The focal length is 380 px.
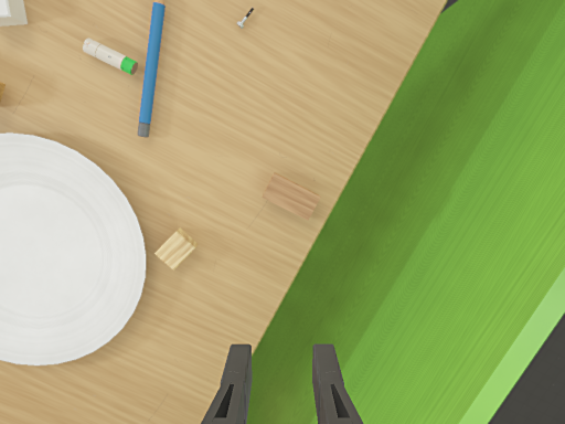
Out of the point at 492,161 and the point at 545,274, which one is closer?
the point at 545,274

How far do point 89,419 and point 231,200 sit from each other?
0.321 meters

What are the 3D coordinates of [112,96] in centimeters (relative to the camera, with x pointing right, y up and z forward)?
(-17.5, 11.9, 39.4)

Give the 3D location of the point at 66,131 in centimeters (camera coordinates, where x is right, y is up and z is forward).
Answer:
(-22.5, 8.4, 40.0)

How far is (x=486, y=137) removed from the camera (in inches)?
18.07

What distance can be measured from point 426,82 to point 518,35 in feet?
0.919

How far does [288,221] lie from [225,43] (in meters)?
0.195

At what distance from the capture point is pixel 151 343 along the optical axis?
0.447m

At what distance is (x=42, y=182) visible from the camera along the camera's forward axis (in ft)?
1.323

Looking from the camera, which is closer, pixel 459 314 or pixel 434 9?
pixel 459 314

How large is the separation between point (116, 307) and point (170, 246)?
95mm

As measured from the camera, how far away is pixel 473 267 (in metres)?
0.366

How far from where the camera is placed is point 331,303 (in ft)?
2.262

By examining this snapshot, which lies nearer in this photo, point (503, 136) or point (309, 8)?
point (309, 8)

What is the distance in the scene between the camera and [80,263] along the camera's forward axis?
0.423 meters

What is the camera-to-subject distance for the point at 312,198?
401 millimetres

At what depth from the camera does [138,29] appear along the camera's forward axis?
38.3 centimetres
